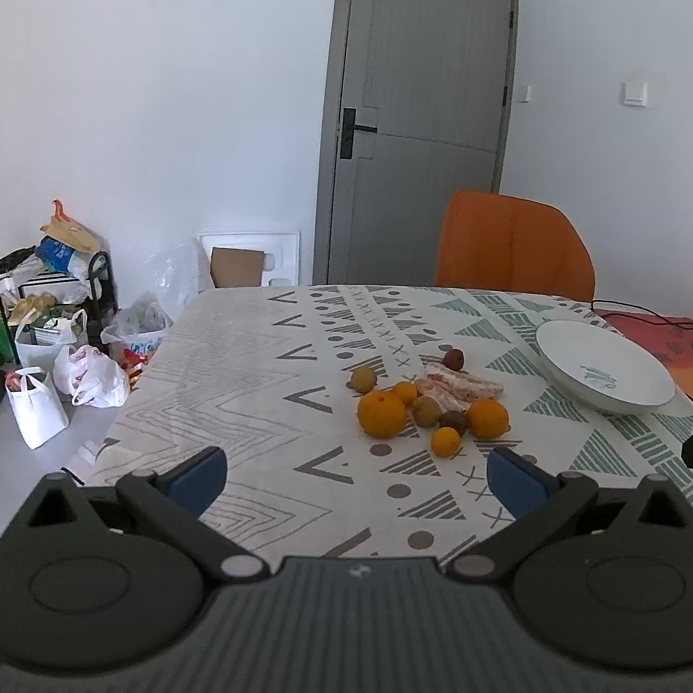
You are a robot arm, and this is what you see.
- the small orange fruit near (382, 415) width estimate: 42 millimeters
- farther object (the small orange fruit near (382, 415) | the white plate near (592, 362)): the white plate
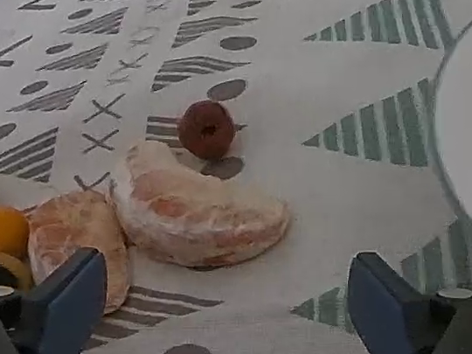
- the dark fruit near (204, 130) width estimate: 23 millimeters
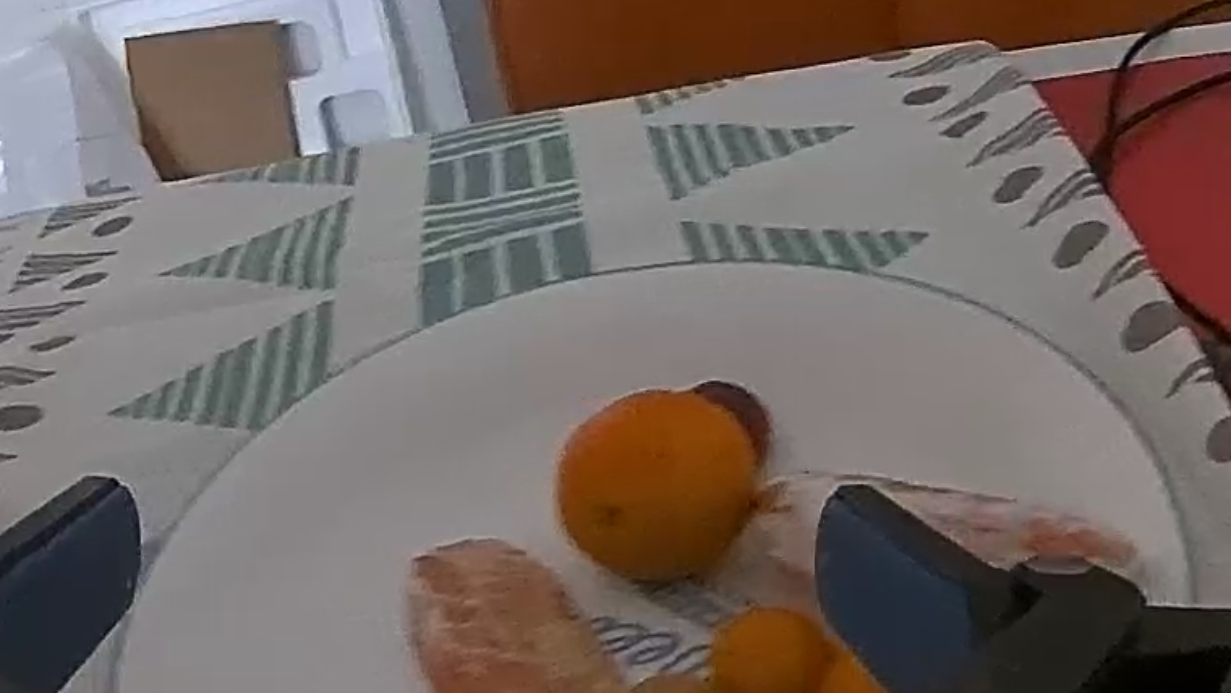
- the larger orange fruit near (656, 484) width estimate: 42 millimeters
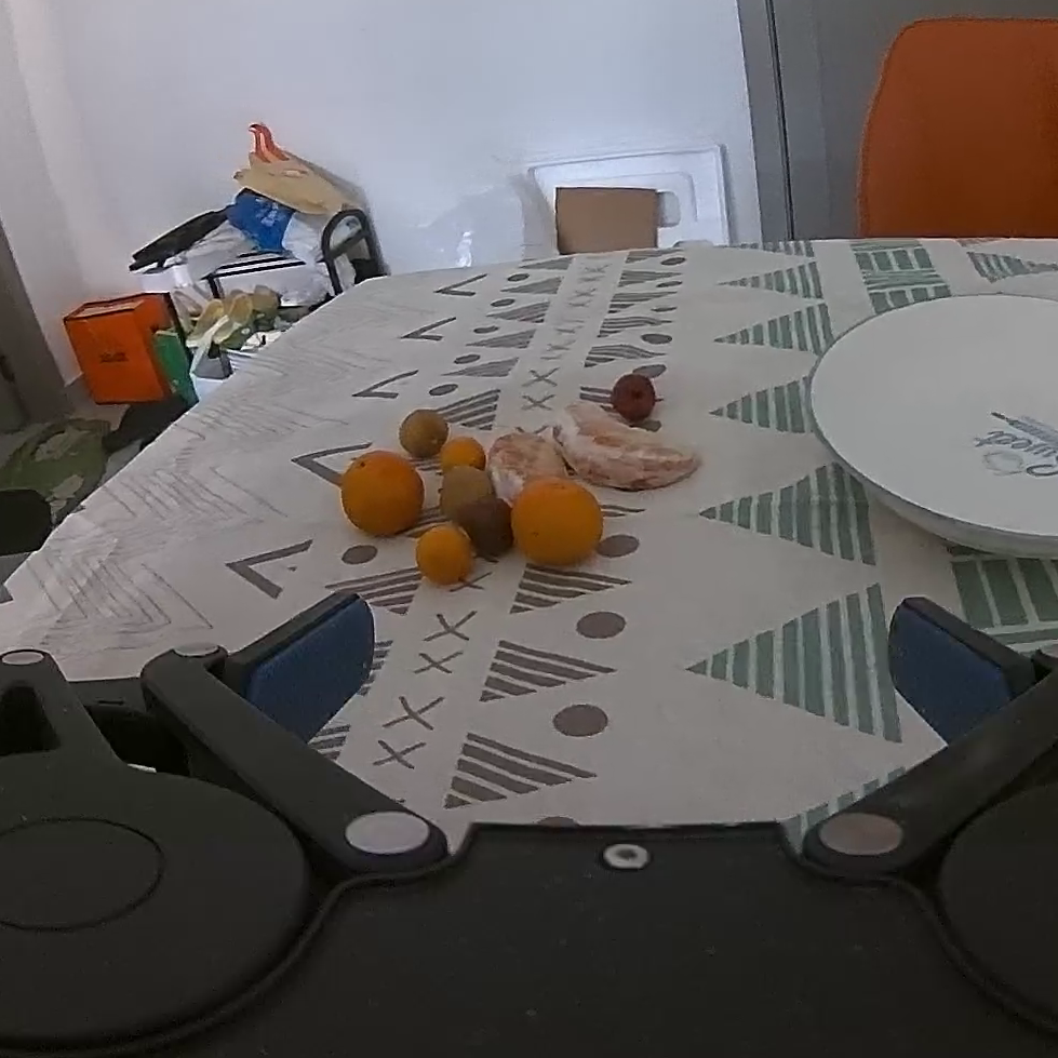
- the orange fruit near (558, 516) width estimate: 38 millimeters
